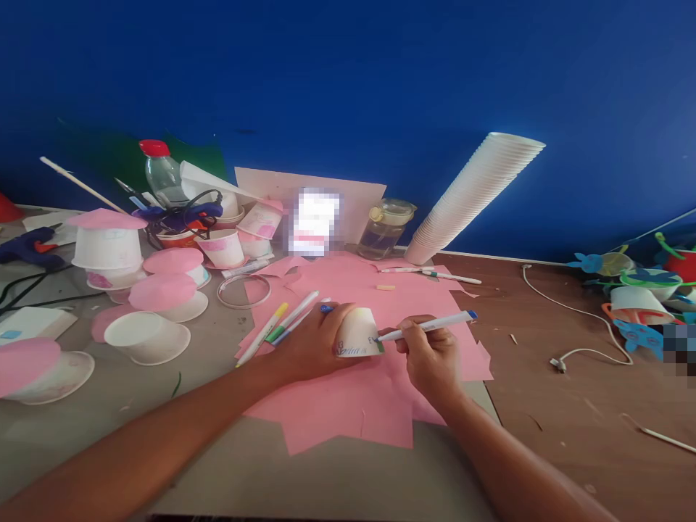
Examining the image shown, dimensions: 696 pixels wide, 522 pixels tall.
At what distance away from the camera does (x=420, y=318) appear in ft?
0.912

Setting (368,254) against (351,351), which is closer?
(351,351)

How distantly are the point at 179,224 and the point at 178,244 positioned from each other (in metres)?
0.054

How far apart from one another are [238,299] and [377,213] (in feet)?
0.977

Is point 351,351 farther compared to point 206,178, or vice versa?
point 206,178

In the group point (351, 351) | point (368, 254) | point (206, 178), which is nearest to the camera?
point (351, 351)

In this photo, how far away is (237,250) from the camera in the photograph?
386mm

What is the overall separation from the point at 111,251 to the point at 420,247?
0.477m

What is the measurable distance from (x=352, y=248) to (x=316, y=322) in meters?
0.271

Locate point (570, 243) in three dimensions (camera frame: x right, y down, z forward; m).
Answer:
(0.469, -0.049, 0.531)

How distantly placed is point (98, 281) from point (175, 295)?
11.1 cm

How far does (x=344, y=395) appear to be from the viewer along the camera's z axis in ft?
0.930

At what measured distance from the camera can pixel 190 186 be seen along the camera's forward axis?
0.340 meters

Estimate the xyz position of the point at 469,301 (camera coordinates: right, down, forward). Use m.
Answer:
(0.227, 0.100, 0.454)

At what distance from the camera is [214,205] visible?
32.2cm

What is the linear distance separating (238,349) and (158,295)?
0.453 ft

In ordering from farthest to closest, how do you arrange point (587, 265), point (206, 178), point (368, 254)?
point (587, 265), point (368, 254), point (206, 178)

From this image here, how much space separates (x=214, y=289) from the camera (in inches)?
14.55

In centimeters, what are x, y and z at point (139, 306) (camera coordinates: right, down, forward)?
(-25.5, 7.4, 26.3)

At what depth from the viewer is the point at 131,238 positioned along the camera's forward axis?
0.917 ft

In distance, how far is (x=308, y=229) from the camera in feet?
1.511

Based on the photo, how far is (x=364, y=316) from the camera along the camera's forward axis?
12.09 inches

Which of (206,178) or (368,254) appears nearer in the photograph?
(206,178)
